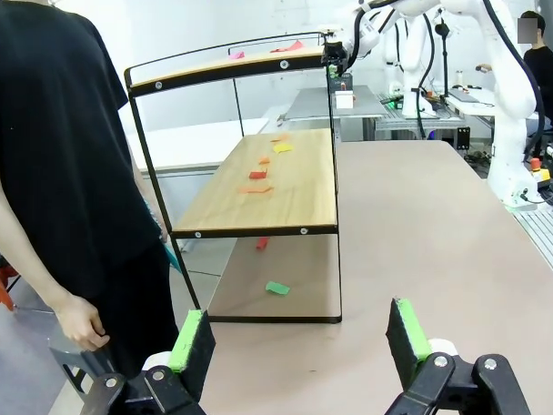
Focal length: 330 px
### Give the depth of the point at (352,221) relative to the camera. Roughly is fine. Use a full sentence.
The z-distance from the camera to the point at (352,221) is 0.65 m.

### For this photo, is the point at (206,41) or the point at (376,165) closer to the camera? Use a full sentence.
Of the point at (206,41) and the point at (376,165), the one in front from the camera's view is the point at (376,165).

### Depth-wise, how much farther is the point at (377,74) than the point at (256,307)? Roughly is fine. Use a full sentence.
The extra depth of the point at (377,74) over the point at (256,307) is 2.62 m.

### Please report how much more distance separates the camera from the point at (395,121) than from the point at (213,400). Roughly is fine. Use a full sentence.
With the point at (213,400) set to zero depth, the point at (395,121) sits at 1.54 m.

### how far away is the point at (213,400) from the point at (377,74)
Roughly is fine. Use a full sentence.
The point at (377,74) and the point at (213,400) sit about 3.38 m from each other.

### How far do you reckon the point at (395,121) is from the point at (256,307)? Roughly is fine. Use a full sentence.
The Euclidean distance from the point at (395,121) to the point at (256,307) measures 1.72 m.

